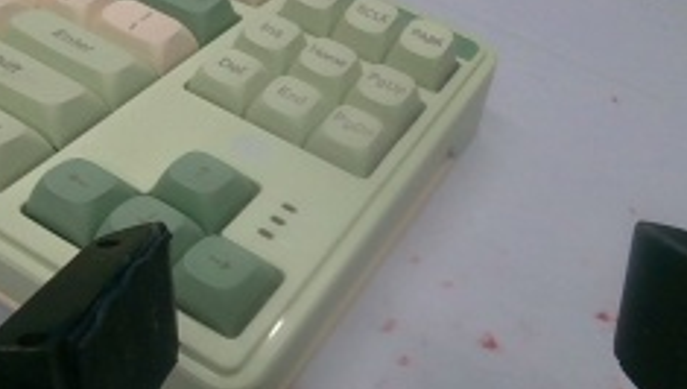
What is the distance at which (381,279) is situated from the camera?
0.176 meters

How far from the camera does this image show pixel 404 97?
0.581 feet

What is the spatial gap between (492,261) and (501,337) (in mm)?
27

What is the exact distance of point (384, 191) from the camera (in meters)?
0.163

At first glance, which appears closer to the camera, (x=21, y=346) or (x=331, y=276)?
(x=21, y=346)

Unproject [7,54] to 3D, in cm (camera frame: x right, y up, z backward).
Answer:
(-8.6, 3.6, -16.6)

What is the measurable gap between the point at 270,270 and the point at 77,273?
0.193 ft

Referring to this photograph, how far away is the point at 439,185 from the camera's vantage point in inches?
8.23

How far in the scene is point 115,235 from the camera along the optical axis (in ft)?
0.305

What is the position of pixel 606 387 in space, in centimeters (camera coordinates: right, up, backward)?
(7.0, -5.1, -16.5)

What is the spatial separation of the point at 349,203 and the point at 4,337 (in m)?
0.101

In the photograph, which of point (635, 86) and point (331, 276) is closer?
point (331, 276)

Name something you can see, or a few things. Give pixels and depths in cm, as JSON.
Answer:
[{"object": "arrow keys", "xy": [153, 206], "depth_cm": 13.9}]

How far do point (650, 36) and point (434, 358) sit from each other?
246 mm

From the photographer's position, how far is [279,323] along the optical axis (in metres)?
0.132

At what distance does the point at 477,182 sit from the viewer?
21.5cm

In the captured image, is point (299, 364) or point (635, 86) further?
point (635, 86)

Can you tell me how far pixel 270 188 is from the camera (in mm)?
157
